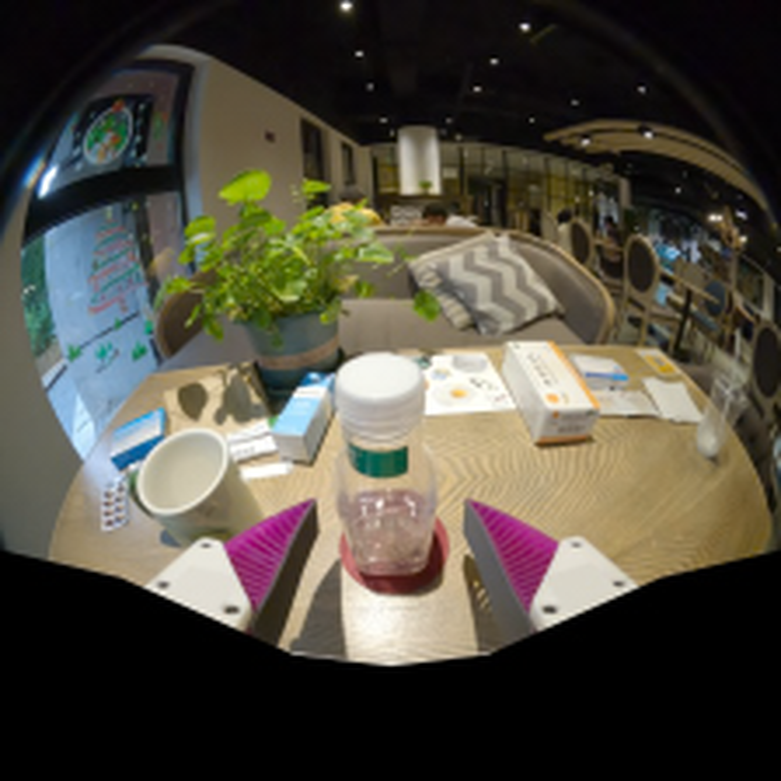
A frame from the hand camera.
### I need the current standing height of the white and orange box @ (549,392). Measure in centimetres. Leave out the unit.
5.2

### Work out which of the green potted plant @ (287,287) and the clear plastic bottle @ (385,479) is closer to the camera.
clear plastic bottle

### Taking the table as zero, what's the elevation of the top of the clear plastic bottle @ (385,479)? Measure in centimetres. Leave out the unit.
16.6

